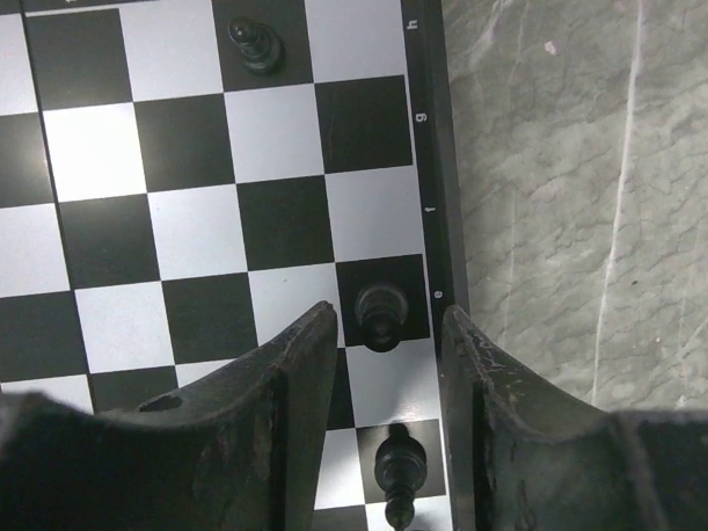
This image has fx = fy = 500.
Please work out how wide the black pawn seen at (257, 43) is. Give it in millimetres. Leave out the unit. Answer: 14
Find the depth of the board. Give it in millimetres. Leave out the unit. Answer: 176
